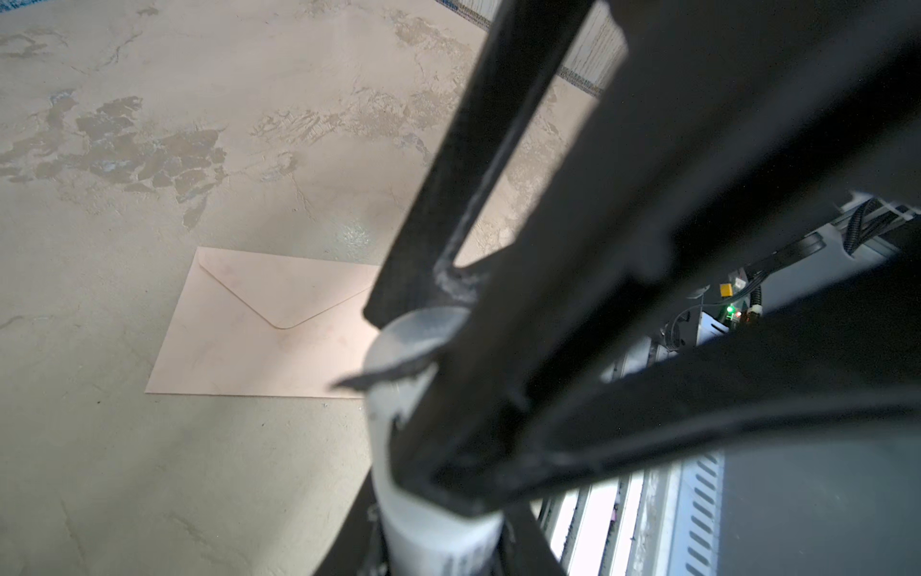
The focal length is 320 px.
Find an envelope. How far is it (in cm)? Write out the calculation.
Pixel: (270, 330)
Opposite edges: (257, 395), (273, 255)
Size in the image = √((273 − 257)² + (395 − 255)²) = 141 px
True size ≈ 11.1 cm
Distance from the camera = focal length × true size / size in the image = 320 × 11.1 / 141 = 25.2 cm
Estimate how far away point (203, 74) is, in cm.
37.1
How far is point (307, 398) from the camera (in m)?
0.246
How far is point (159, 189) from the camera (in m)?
0.296
